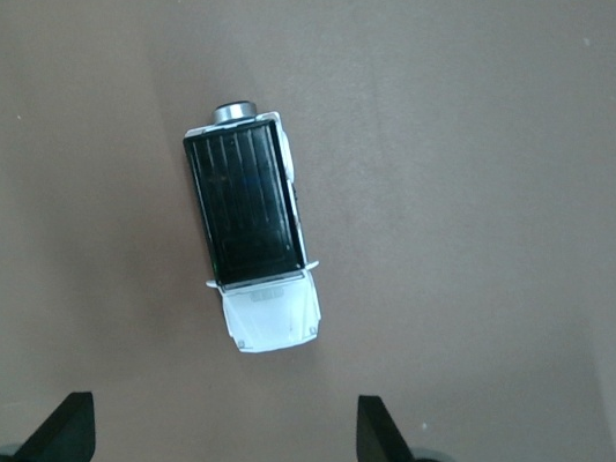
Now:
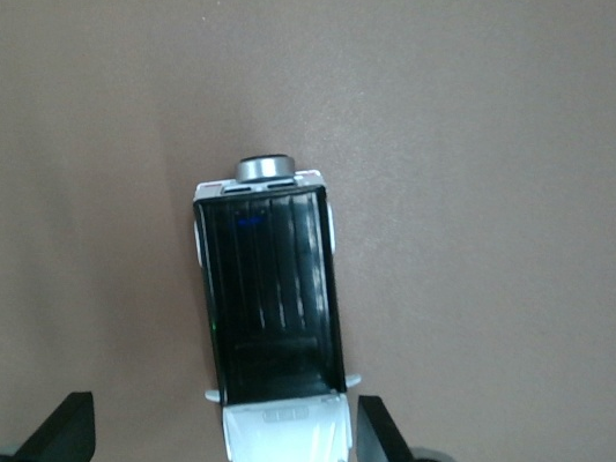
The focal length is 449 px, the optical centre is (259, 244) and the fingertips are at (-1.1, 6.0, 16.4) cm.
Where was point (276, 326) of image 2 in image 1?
[249, 224]
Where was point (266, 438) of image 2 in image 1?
[254, 312]
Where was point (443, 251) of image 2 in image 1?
[382, 166]
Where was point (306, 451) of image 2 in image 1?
[285, 320]
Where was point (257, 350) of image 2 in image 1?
[238, 243]
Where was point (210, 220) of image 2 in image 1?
[195, 152]
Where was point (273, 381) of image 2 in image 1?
[253, 266]
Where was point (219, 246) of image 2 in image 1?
[202, 170]
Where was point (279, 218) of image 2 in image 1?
[244, 146]
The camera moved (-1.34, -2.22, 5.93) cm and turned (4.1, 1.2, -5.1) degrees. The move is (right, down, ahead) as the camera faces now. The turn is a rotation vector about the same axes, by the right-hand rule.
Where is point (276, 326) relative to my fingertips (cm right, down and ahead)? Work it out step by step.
Same point in image 1: (249, 224)
Lens distortion: small
Without the rotation = (249, 224) rotated by (-4.1, -1.2, 5.1) degrees = (240, 255)
Shift in y = 255 - 326 = -71 px
Pixels from centre = 255 - 244 = 11 px
Depth = (focal length * move down - pixels from centre * move ahead) / shift = (449 * (-2.22) - 11 * 5.93) / (-71) = (-996.78 - 65.23) / (-71) = -1062.01 / (-71) = 15.0 cm
Right of the camera = (x - centre x) * depth / focal length = (276 - 259) * 15.0 / 449 = 0.6 cm
Down from the camera = (y - centre y) * depth / focal length = (326 - 244) * 15.0 / 449 = 2.7 cm
Offset = (right, down, depth) - fingertips = (0.6, 2.7, 15.0) - (-1.1, 6.0, 16.4) = (1.7, -3.3, -1.4) cm
Is that point where the fingertips would close? no
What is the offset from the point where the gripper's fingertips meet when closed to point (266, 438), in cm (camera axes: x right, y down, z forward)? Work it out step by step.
Same point in image 1: (254, 312)
Lens distortion: small
Without the rotation = (254, 312) rotated by (-4.1, -1.2, 5.1) degrees = (237, 344)
Shift in y = 344 - 438 = -94 px
Pixels from centre = 344 - 244 = 100 px
Depth = (focal length * move down - pixels from centre * move ahead) / shift = (449 * (-2.22) - 100 * 5.93) / (-94) = (-996.78 - 593) / (-94) = -1589.78 / (-94) = 16.9 cm
Right of the camera = (x - centre x) * depth / focal length = (266 - 259) * 16.9 / 449 = 0.3 cm
Down from the camera = (y - centre y) * depth / focal length = (438 - 244) * 16.9 / 449 = 7.3 cm
Offset = (right, down, depth) - fingertips = (0.3, 7.3, 16.9) - (-1.1, 6.0, 16.4) = (1.4, 1.3, 0.5) cm
Is that point where the fingertips would close? maybe
